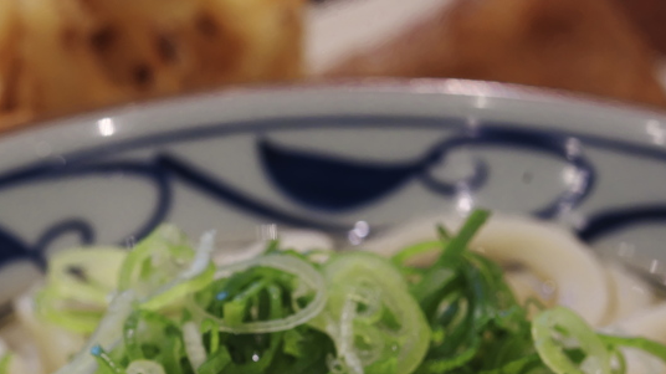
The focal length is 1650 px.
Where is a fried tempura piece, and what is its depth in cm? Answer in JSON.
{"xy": [526, 34], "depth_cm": 33.9}
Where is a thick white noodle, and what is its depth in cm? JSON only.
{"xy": [527, 255], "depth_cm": 25.0}
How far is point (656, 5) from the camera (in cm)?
41.5
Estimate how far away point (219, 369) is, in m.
0.211
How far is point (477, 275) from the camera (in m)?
0.225
